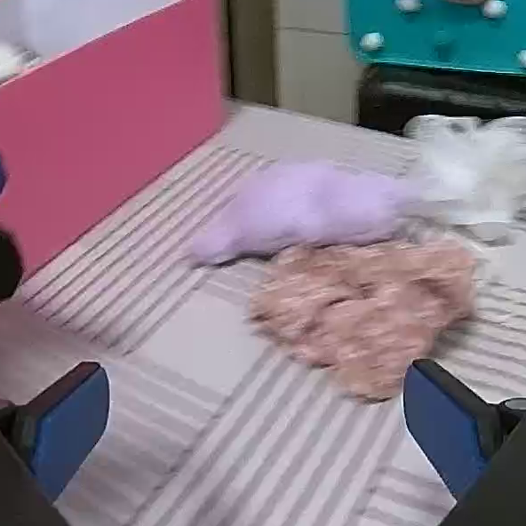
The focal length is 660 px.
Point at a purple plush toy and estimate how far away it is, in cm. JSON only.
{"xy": [315, 202], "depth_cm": 33.5}
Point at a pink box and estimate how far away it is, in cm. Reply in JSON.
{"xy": [123, 93], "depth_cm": 38.0}
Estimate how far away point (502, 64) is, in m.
0.876
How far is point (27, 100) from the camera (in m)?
0.314
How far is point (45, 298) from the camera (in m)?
0.338
